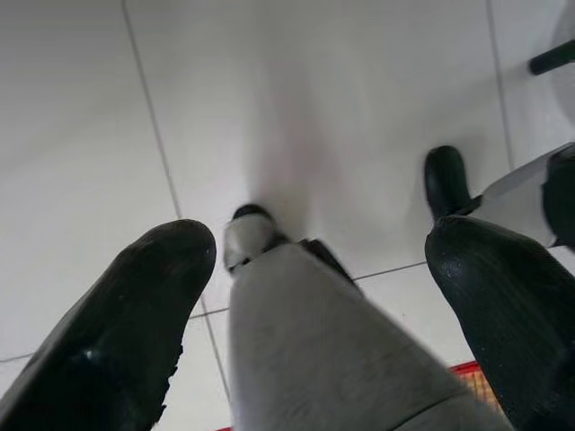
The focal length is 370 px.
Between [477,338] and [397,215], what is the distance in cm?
55.4

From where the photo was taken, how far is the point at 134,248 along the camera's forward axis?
0.254ft

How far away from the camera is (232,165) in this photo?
59.5cm

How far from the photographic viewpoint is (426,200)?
0.619 m

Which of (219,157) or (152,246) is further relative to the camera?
(219,157)

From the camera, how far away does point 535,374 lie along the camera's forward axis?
0.062 m

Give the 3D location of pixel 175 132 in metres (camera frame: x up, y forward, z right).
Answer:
(0.135, 0.587, -0.191)

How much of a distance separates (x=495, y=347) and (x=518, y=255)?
19mm

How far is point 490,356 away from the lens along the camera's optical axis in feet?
0.249

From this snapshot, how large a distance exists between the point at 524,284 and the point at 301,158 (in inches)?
21.46

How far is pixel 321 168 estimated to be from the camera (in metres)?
0.604

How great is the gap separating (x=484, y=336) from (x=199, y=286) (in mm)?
68

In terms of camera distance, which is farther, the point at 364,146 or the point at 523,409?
the point at 364,146

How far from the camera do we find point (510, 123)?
0.610 meters

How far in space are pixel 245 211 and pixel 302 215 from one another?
95 millimetres

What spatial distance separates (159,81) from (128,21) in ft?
0.332

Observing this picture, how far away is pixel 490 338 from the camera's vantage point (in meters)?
0.074

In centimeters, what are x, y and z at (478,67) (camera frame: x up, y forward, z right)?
(24.7, 60.1, 31.0)

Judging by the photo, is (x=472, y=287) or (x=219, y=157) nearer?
(x=472, y=287)

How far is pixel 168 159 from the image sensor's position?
1.936 ft

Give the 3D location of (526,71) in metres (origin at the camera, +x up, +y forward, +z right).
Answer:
(0.242, 0.602, 0.391)
